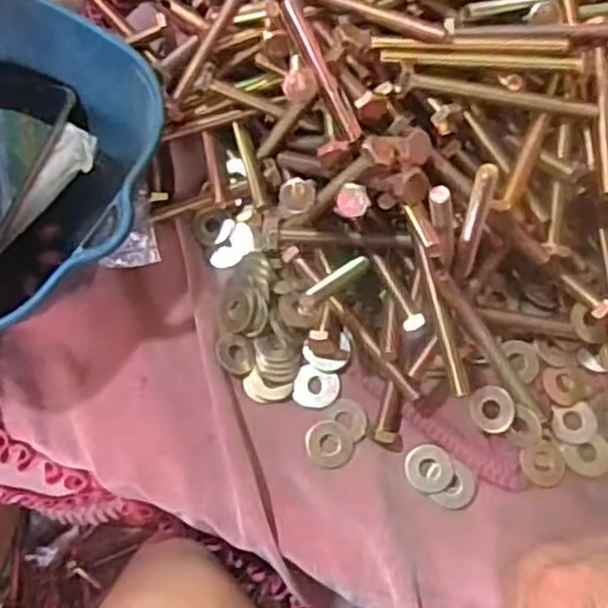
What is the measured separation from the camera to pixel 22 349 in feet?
1.402

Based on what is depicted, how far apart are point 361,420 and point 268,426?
0.051 metres

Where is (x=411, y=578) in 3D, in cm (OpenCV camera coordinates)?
(5.4, 14.1, 39.8)

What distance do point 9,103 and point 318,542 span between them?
12.71 inches

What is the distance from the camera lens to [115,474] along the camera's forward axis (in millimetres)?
409

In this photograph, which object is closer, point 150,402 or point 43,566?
point 150,402

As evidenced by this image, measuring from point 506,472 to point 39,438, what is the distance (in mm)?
255

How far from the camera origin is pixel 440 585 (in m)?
0.406

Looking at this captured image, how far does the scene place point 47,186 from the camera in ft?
1.377

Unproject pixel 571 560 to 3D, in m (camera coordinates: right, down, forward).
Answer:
(0.111, 0.107, 0.329)

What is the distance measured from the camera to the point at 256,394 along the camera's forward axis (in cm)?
42.1

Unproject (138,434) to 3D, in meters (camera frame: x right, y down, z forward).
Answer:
(-0.091, 0.071, 0.408)

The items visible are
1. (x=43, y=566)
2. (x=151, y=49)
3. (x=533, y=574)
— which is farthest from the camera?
(x=43, y=566)

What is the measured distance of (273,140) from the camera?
1.451ft

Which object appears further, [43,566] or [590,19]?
[43,566]

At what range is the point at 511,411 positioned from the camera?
41.4cm

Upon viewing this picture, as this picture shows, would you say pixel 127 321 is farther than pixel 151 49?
No

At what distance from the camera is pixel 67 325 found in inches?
16.81

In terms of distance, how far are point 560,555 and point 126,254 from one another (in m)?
0.269

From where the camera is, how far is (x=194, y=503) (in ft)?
1.338

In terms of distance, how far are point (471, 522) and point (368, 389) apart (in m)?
0.087

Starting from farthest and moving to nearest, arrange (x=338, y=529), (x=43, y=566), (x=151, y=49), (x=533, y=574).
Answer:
(x=43, y=566) > (x=151, y=49) > (x=338, y=529) > (x=533, y=574)

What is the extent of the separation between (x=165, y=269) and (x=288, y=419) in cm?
11.2
